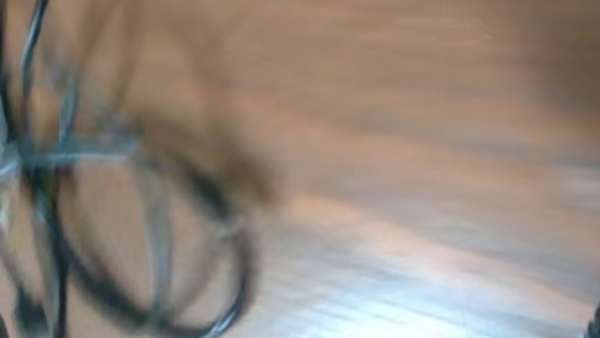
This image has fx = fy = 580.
1. Find the distance between the point at x=158, y=177 and the camera. In millimeters, please. Digits only.
252
2. Estimate the true distance between the point at x=304, y=240 and the point at x=518, y=144. In millimeters, please. Digits only.
81
3. Would you say the point at x=518, y=144 lies more than 70 millimetres from where the camera is? (yes/no)
Yes.
4. How far do you reckon the point at x=423, y=209 is from the point at x=414, y=96 (millimeters)? Digits only.
37
